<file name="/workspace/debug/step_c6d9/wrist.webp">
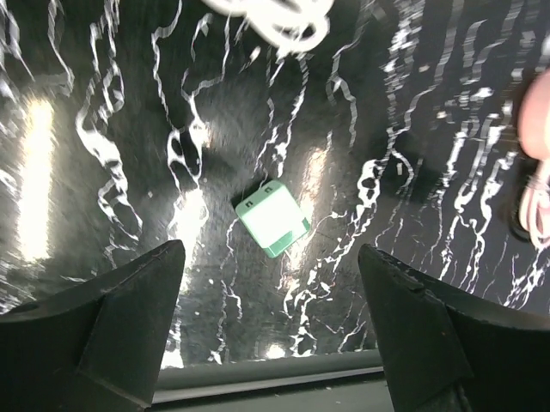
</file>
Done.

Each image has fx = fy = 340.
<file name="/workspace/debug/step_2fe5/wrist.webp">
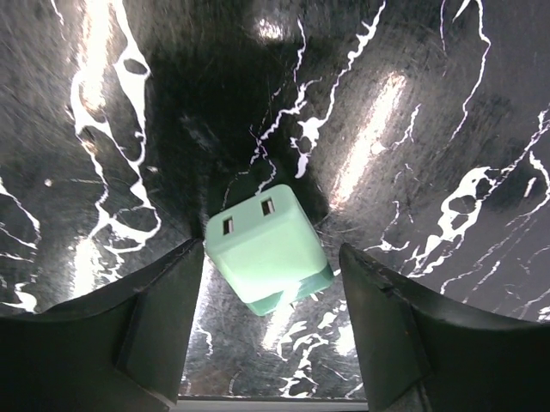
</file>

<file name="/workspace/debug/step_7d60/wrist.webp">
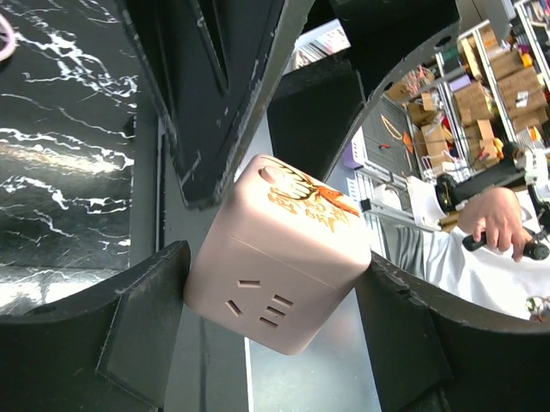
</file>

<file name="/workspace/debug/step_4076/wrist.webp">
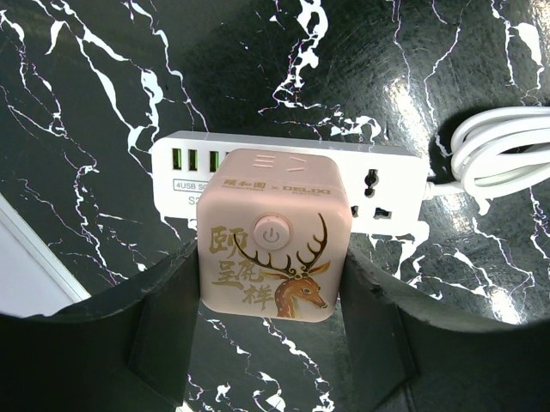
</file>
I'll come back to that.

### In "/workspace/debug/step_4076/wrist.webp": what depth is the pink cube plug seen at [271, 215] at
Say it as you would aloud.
Five inches.

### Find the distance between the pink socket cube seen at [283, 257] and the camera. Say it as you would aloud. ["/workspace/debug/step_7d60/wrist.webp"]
Five inches.

